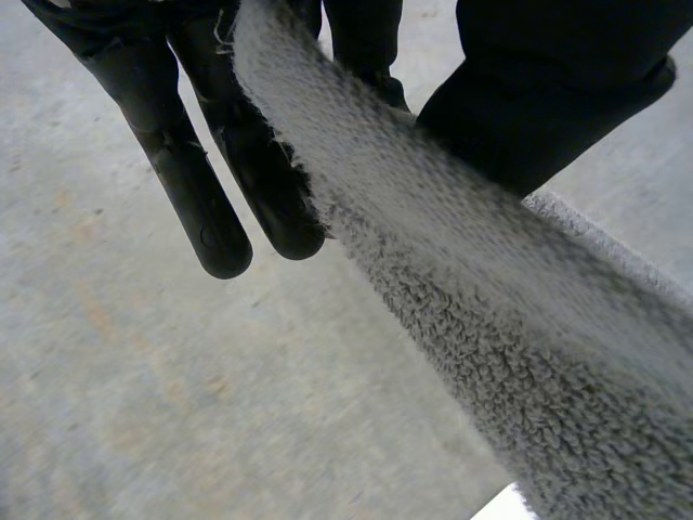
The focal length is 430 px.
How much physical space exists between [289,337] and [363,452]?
0.221 metres

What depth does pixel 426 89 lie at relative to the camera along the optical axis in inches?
34.36

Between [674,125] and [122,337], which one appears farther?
[674,125]

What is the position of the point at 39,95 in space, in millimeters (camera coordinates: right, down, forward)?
(-497, -271, 680)

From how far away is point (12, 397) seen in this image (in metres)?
0.595

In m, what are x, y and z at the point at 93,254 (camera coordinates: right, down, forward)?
(-0.394, -0.015, 0.654)

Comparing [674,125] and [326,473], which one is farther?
[674,125]

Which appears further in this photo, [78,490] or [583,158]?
[583,158]

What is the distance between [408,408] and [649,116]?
34.29 inches

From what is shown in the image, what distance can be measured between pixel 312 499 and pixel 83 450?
1.119ft

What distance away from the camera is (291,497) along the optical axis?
0.649 metres

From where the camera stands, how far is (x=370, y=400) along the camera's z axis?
2.314 feet

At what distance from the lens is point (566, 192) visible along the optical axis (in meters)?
0.881

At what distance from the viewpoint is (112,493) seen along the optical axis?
23.55 inches

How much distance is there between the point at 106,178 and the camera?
0.680 metres

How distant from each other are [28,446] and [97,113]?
51.6 cm

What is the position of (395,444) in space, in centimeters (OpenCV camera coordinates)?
(8.0, 29.9, 70.0)

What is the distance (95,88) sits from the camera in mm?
700

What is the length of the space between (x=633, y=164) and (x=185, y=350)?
995mm

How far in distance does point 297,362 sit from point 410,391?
20.1 centimetres

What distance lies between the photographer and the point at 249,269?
70.2cm
